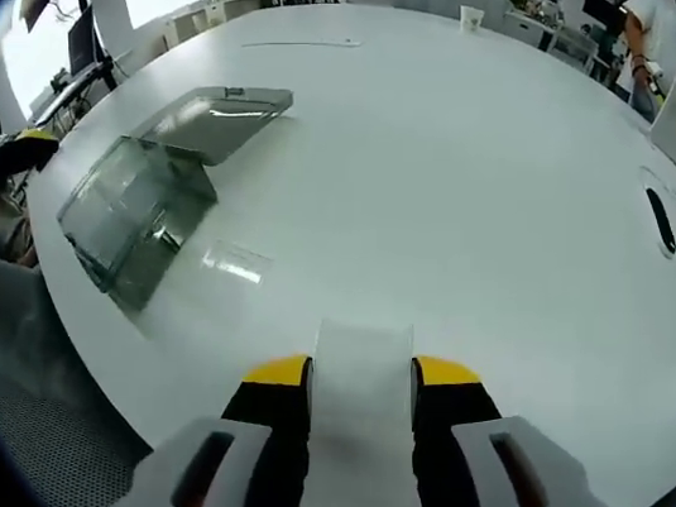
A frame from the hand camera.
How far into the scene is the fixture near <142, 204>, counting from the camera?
Roughly 17.6 centimeters.
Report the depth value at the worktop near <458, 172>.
Roughly 20.1 centimeters.
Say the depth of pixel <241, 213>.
19.2 centimeters or so.
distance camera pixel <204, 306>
It's 15.7 centimeters away.
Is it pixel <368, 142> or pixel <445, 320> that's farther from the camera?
Pixel <368, 142> sits farther back.
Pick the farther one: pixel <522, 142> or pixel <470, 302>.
Pixel <522, 142> lies farther out.
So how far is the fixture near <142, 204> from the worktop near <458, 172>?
Straight line: 26.8 centimeters.
